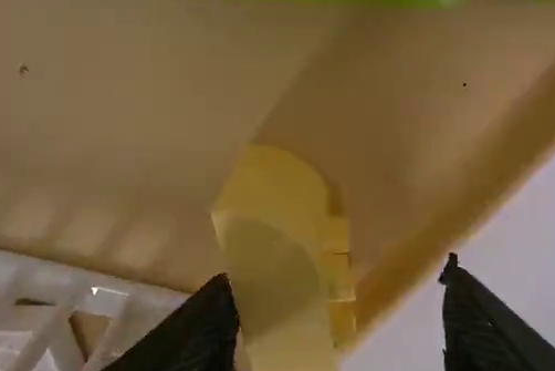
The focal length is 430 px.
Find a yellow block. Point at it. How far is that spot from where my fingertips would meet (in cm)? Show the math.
Where the fingertips would meet: pixel (341, 294), depth ≈ 9.5 cm
Yellow block: pixel (269, 255), depth ≈ 8.4 cm
Ahead = object depth - fingertip depth = 8.4 - 9.5 = -1.1 cm
Right of the fingertips ≈ -1.4 cm
Down from the fingertips ≈ -1.2 cm
Distance = sqrt(ahead^2 + right^2 + down^2) = sqrt((-1.1)^2 + (-1.4)^2 + (-1.2)^2) = 2.1 cm
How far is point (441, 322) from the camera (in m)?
0.14
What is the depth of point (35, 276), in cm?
12.1
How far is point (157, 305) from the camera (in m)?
0.13
